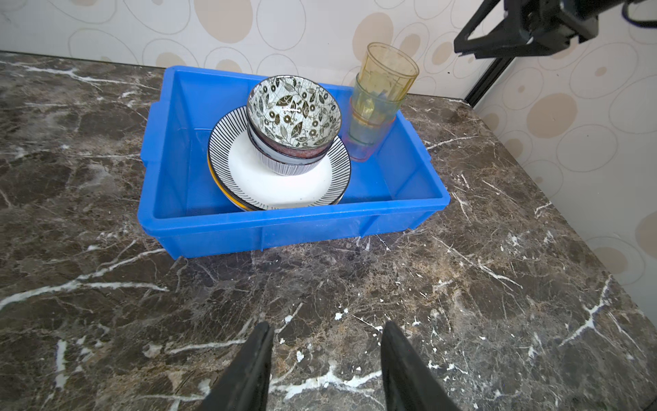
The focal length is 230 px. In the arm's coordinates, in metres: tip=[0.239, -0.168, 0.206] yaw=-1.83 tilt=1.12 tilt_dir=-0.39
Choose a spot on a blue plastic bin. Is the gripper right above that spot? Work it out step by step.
Blue plastic bin: at (395, 193)
Spot straight below the gripper: (275, 370)
Offset right in the image ~ 0.181 m
Offset up in the image ~ 0.245 m
Image right, in the arm's axes = (cos(yaw), sin(yaw)) = (cos(-1.83), sin(-1.83)) = (-0.256, -0.967)
Image up, in the arm's axes = (-sin(yaw), cos(yaw)) = (0.967, -0.256)
Move = offset right * image right + offset up * image up = 0.181 * (-0.256, -0.967) + 0.245 * (0.967, -0.256) = (0.191, -0.238) m
Goal = tip + move = (0.239, -0.168) + (0.191, -0.238) = (0.430, -0.406) m
Distance to move = sqrt(0.191**2 + (-0.238)**2) = 0.305 m
Lined up (within 0.02 m)? 0.305 >= 0.02, so no
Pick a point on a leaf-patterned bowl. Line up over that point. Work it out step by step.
Leaf-patterned bowl: at (293, 110)
Spot straight below the gripper: (275, 370)
Offset right in the image ~ -0.018 m (measured parallel to the ground, though from here the point appears right of the landing spot)
Offset up in the image ~ 0.288 m
Image right, in the arm's axes = (cos(yaw), sin(yaw)) = (cos(-1.83), sin(-1.83)) = (-0.256, -0.967)
Image up, in the arm's axes = (-sin(yaw), cos(yaw)) = (0.967, -0.256)
Move = offset right * image right + offset up * image up = -0.018 * (-0.256, -0.967) + 0.288 * (0.967, -0.256) = (0.283, -0.056) m
Goal = tip + move = (0.239, -0.168) + (0.283, -0.056) = (0.522, -0.224) m
Distance to move = sqrt(0.283**2 + (-0.056)**2) = 0.288 m
Lined up to begin with (within 0.02 m)? 0.288 >= 0.02, so no
